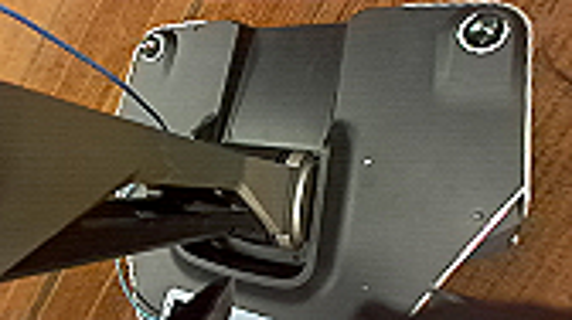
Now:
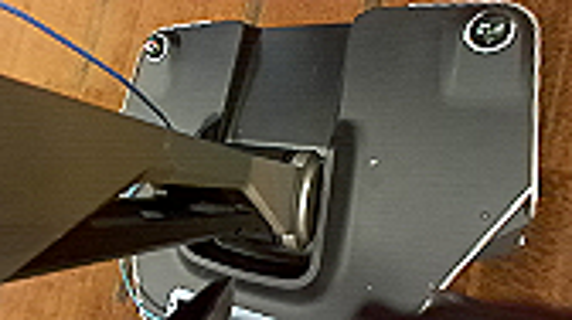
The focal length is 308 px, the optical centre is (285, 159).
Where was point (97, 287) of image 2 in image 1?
hidden
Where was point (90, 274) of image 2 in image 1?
hidden
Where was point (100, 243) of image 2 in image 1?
on the gripper
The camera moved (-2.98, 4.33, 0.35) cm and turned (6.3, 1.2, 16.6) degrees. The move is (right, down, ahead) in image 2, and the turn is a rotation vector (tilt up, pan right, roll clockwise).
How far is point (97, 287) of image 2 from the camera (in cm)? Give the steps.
Same point in image 1: hidden, so can't triangulate
Estimated depth: about 93.1 cm
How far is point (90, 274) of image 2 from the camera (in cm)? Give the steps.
Same point in image 1: hidden, so can't triangulate
Estimated depth: about 94.5 cm
